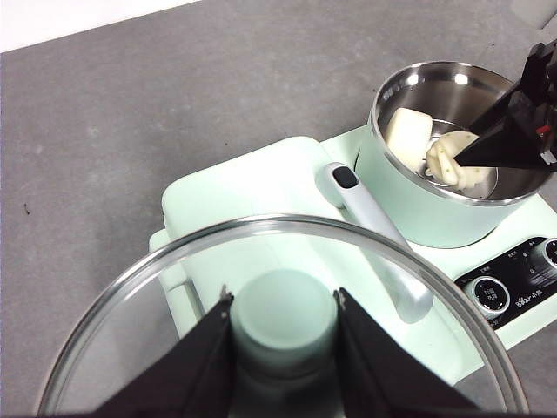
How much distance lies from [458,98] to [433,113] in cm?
2.5

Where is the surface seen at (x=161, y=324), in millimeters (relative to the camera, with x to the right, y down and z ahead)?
(-101, 94, 324)

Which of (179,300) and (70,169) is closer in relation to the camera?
(179,300)

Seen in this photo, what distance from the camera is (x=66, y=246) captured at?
415 millimetres

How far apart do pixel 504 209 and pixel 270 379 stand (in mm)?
275

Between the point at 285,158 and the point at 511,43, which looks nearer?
the point at 285,158

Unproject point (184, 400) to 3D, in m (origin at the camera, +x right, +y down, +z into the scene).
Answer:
(-0.019, 0.035, 0.073)

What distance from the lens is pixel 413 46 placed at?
606 mm

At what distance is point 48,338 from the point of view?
36.9 cm

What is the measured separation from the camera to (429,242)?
1.191ft

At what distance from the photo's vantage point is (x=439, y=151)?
0.36 m

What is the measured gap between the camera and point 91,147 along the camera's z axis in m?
0.48

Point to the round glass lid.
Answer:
(262, 239)

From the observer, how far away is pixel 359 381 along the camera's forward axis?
0.09 m

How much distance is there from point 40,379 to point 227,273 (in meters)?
0.20

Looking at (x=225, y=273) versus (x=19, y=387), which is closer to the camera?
(x=225, y=273)

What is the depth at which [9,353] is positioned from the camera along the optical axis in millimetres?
360

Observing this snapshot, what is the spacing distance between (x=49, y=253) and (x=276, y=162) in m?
0.26
